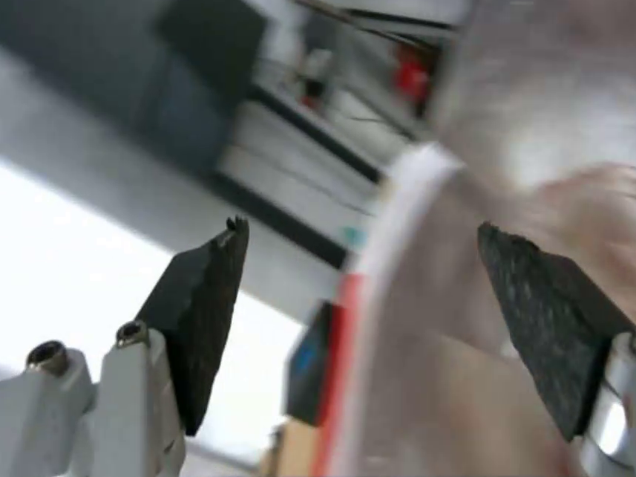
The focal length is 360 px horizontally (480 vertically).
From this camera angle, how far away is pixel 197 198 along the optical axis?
3.074 ft

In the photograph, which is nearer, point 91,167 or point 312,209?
point 91,167

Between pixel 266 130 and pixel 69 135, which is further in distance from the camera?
pixel 266 130

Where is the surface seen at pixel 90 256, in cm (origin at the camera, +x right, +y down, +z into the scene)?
(-50.4, 3.1, 82.2)

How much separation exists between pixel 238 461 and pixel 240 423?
0.165 meters

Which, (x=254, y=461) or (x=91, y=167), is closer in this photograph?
(x=91, y=167)

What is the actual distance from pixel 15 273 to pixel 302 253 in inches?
26.52

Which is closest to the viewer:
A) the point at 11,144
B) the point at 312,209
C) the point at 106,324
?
the point at 11,144

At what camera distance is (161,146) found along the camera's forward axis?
766 mm

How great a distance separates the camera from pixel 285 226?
3.005 feet

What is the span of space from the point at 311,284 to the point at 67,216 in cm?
56.7

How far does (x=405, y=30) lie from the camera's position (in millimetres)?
2495

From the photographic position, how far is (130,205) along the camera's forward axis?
82.3cm

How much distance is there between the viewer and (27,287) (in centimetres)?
86.5

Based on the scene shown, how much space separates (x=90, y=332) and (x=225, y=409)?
0.394 m

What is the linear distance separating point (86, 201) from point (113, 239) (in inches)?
3.04

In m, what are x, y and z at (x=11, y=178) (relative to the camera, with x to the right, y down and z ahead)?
(-0.596, -0.087, 0.727)

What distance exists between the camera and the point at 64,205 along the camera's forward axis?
0.758 m

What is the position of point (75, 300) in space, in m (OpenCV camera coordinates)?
(-0.582, 0.112, 0.887)

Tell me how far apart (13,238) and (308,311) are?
0.660m

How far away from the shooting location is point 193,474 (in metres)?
1.133

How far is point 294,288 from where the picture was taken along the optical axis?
3.154 feet

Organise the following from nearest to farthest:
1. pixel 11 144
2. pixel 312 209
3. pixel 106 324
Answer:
pixel 11 144 < pixel 106 324 < pixel 312 209
